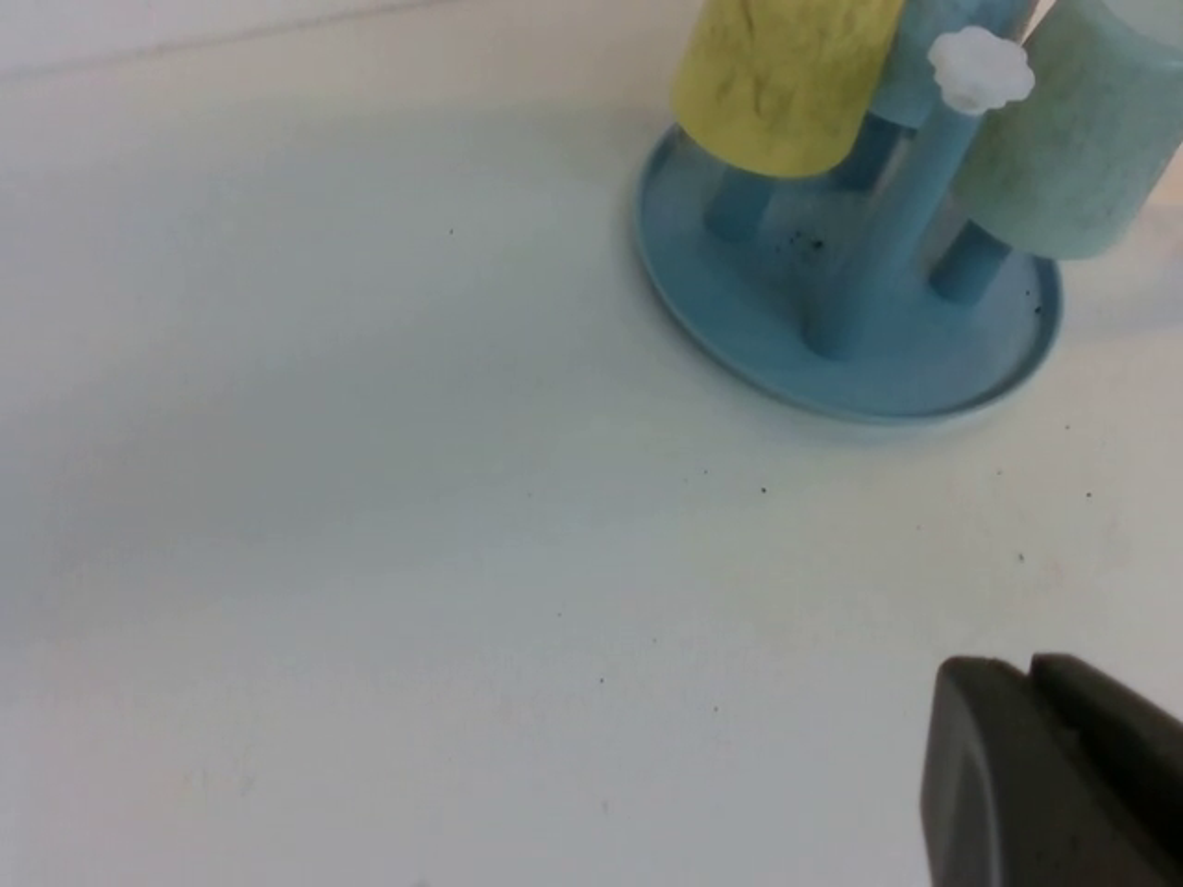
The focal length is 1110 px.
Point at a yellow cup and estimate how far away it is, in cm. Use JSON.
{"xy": [779, 74], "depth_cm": 41.1}
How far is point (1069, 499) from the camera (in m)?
0.462
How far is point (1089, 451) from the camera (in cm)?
47.7
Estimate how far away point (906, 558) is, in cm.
43.5
